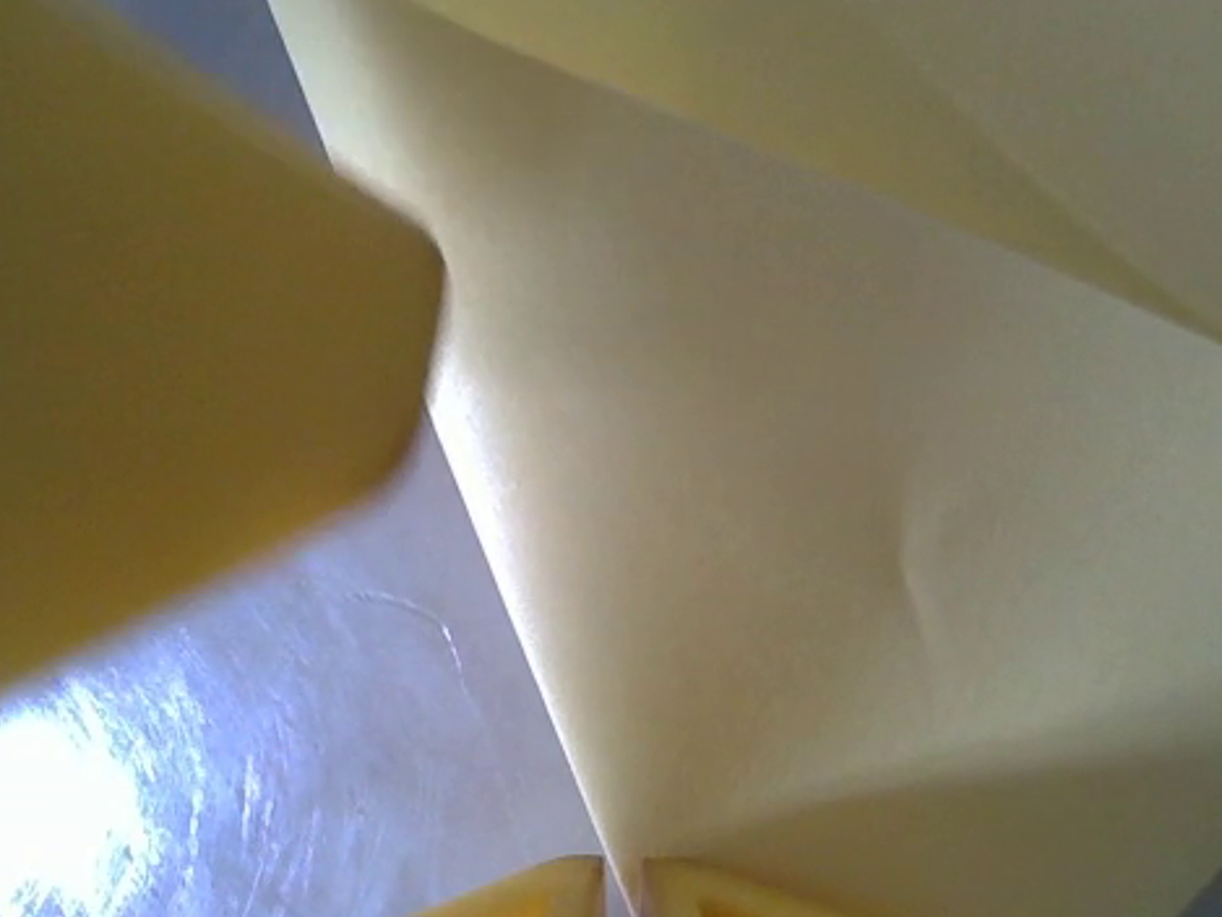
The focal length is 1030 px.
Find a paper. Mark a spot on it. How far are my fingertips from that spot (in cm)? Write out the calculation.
Where the fingertips would meet: pixel (635, 908), depth ≈ 9.3 cm
Paper: pixel (944, 590), depth ≈ 7.3 cm
Forward = object depth - fingertip depth = 7.3 - 9.3 = -2.0 cm
Right of the fingertips ≈ 2.2 cm
Down from the fingertips ≈ -3.0 cm
Straight-line distance = √(forward² + right² + down²) = √((-2.0)² + 2.2² + (-3.0)²) = 4.2 cm
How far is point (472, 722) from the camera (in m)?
0.10
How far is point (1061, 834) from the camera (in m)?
0.07
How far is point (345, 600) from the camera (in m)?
0.11
